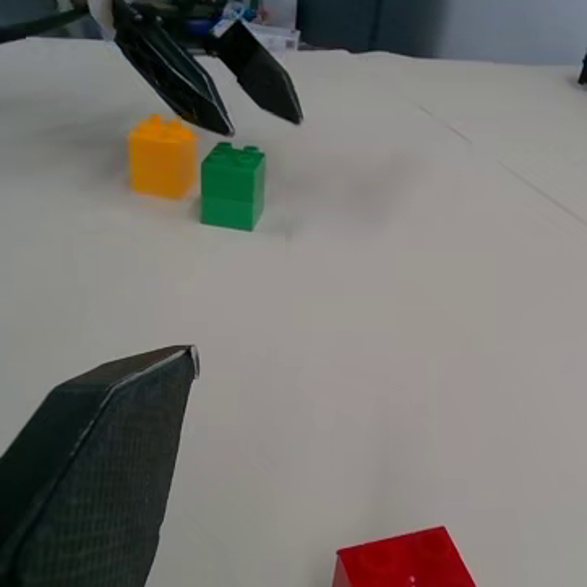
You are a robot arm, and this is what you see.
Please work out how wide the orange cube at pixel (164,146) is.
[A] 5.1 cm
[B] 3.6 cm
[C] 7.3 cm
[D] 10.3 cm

B

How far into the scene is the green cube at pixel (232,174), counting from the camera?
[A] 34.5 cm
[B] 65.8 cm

A

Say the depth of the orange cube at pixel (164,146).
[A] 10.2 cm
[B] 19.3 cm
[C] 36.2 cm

C

